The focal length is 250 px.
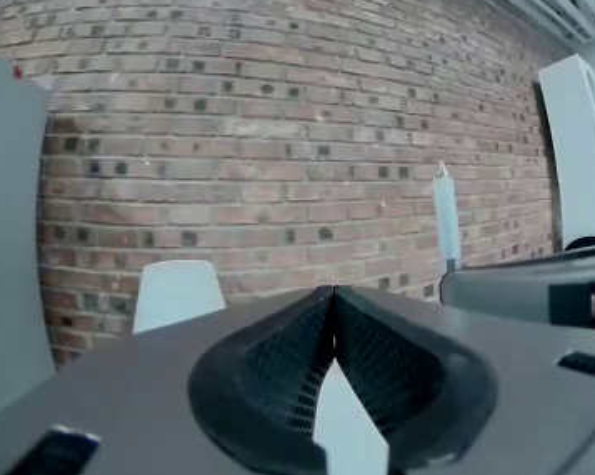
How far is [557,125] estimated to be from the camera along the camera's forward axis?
0.82 metres

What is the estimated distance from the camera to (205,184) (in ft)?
2.06

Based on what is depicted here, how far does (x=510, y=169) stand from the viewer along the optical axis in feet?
2.87

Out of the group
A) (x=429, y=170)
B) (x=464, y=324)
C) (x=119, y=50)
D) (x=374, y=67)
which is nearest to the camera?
(x=464, y=324)

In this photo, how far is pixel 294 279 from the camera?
71.3 cm

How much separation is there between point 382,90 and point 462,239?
2.032 feet

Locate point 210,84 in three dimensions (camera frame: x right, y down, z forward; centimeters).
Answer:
(-25.1, -40.3, 58.9)

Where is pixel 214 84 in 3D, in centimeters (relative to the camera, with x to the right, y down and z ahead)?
(-24.2, -40.4, 59.1)

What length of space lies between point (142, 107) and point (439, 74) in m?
1.04

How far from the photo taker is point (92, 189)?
1.868 feet

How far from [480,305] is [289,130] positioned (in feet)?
2.13

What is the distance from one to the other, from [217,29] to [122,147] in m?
0.43

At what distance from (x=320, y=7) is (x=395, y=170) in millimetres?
625

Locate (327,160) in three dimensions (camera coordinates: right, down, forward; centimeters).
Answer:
(8.4, -21.6, 68.9)

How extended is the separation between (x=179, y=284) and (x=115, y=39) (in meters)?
0.70

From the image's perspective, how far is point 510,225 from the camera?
903 millimetres

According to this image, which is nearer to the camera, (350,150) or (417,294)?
(350,150)

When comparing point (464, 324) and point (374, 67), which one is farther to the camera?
point (374, 67)

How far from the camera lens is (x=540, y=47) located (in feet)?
2.96

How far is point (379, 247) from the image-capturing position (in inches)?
29.87

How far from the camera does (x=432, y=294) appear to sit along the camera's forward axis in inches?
32.64

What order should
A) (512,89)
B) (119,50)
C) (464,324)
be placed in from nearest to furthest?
(464,324) < (119,50) < (512,89)

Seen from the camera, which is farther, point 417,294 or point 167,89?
point 417,294
